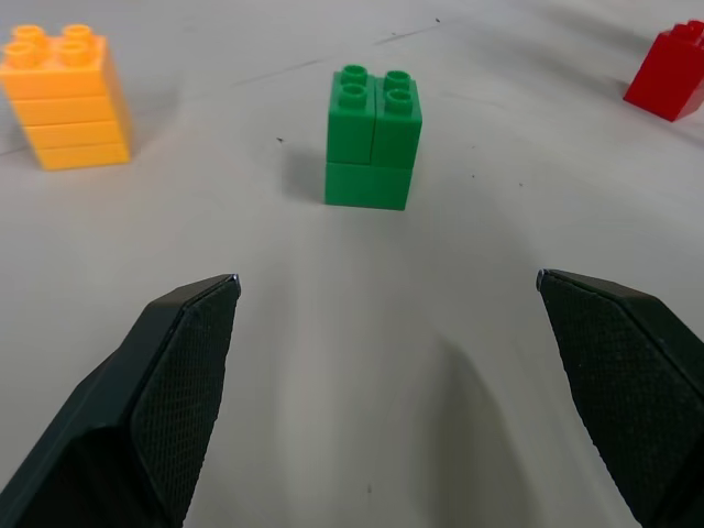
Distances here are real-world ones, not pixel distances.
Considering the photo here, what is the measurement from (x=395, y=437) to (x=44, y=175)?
0.558 feet

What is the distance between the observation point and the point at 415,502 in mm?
99

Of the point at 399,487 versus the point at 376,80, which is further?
the point at 376,80

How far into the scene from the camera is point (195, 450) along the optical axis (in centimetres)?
7.3

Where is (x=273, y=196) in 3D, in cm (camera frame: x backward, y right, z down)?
(-17.6, -3.2, -2.8)

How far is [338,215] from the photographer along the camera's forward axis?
0.171 m

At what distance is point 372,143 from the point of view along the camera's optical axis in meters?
0.148

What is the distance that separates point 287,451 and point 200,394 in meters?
0.038

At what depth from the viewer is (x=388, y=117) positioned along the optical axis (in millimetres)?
143

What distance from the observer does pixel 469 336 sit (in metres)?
0.132

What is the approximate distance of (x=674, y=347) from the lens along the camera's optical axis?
2.49 inches

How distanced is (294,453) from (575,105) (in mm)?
251

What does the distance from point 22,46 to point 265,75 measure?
5.05 inches

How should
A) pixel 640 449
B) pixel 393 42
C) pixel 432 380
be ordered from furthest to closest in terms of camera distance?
1. pixel 393 42
2. pixel 432 380
3. pixel 640 449

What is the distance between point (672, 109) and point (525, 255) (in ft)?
0.519

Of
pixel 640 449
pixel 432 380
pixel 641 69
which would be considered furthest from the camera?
pixel 641 69

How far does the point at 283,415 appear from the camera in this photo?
0.364ft

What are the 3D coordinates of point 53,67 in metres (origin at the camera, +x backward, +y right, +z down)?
(-0.149, -0.103, -0.069)

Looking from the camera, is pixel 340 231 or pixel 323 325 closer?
pixel 323 325

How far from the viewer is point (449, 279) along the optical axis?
149 millimetres

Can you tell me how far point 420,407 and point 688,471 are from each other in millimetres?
63

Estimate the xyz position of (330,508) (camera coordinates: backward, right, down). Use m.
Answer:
(-0.097, -0.005, 0.055)

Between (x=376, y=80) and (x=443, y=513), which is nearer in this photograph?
(x=443, y=513)
